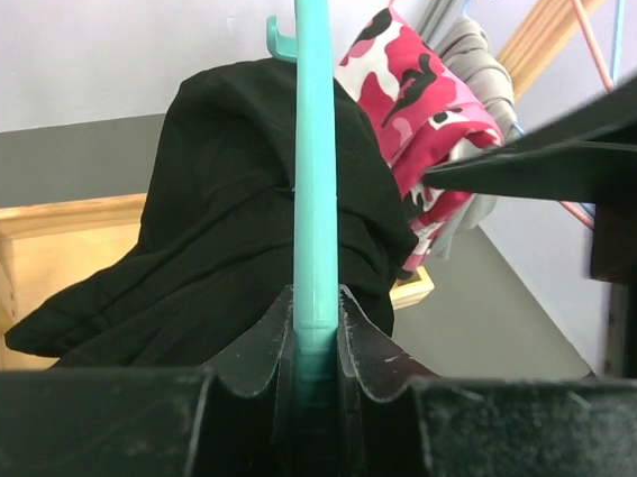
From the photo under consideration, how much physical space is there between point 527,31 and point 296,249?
448mm

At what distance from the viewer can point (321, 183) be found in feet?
0.35

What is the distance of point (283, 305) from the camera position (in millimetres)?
122

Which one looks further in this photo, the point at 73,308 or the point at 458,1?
the point at 458,1

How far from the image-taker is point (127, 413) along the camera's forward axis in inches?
1.25

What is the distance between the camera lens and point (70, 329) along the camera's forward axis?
0.697ft

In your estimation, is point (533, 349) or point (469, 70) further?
point (533, 349)

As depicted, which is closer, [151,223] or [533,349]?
[151,223]

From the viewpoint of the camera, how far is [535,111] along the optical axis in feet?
2.51

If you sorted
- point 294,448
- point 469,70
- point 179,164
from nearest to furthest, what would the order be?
point 294,448, point 179,164, point 469,70

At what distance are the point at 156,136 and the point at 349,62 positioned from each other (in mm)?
369

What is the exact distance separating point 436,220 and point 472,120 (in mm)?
114

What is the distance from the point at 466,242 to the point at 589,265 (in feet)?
2.11

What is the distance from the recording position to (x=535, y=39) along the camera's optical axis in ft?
1.42

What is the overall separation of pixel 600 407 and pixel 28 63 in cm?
72.0

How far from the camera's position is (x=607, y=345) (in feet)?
0.58

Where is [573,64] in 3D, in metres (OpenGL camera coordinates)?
(0.406, 0.278, -0.696)

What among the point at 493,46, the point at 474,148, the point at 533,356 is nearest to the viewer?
the point at 474,148

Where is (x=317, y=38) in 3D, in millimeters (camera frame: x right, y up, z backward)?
(0, 57, -124)

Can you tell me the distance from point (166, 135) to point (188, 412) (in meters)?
0.23

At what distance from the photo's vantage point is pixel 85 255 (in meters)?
0.56

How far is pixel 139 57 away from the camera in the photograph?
0.65m

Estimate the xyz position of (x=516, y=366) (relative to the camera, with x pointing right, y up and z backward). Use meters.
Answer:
(0.313, -0.203, -0.694)
